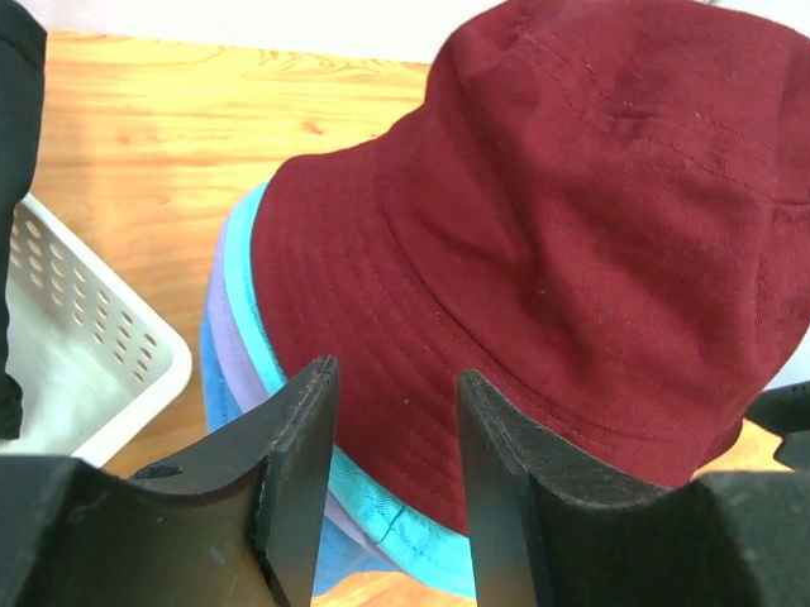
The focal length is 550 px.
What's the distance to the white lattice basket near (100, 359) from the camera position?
30 centimeters

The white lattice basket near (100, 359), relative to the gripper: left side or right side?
Left

